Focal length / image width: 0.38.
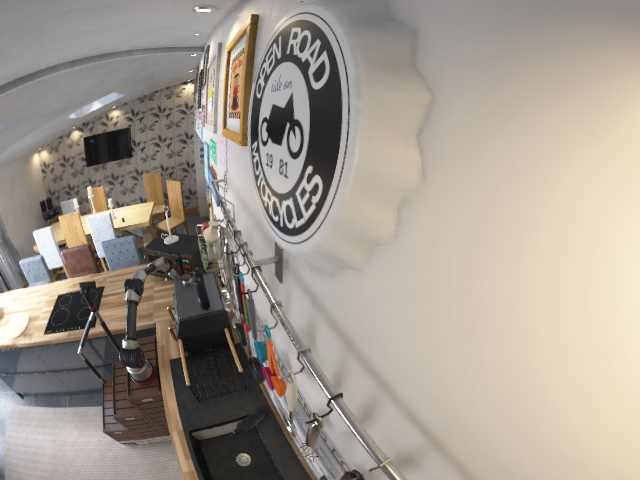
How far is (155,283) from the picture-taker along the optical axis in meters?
1.761

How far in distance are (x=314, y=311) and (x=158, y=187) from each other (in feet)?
16.769

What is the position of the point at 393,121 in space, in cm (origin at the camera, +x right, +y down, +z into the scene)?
(5.8, -9.3, 17.1)

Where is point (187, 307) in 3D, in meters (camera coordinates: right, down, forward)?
(-0.749, 0.381, 1.210)

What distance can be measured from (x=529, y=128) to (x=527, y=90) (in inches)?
0.96

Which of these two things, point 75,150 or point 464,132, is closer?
point 464,132

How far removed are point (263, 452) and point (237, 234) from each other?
1.226 metres

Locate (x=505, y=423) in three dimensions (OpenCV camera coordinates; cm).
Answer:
(15.3, 15.1, 11.9)

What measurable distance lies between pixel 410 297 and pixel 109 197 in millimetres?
6122

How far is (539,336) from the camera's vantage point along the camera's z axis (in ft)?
0.345

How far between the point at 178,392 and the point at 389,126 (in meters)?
1.515

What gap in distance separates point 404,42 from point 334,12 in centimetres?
8.2

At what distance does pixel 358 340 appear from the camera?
0.978ft

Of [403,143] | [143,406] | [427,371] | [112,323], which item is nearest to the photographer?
[403,143]

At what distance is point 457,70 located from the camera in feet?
0.408

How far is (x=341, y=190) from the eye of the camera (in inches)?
8.44

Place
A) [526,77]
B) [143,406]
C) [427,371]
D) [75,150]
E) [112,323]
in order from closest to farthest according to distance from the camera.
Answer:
1. [526,77]
2. [427,371]
3. [143,406]
4. [112,323]
5. [75,150]

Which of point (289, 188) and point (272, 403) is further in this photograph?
point (272, 403)

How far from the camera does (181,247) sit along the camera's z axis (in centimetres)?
179.2

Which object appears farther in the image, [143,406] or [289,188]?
[143,406]

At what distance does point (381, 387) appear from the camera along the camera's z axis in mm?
267

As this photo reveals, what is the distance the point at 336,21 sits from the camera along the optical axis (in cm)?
16.4

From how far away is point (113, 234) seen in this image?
2.697 m
